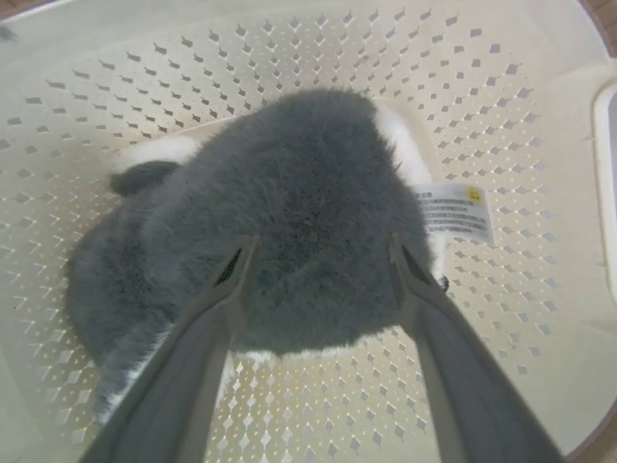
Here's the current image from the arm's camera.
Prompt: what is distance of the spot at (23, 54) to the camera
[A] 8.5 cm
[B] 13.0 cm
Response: B

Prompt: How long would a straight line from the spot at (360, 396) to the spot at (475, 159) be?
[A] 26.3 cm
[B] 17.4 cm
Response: B

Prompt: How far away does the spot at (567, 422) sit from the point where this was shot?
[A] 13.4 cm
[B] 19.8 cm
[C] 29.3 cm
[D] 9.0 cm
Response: A

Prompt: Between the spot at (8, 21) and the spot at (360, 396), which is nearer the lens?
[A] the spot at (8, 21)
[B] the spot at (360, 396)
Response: A

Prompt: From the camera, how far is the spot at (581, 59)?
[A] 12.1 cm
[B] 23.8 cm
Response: A

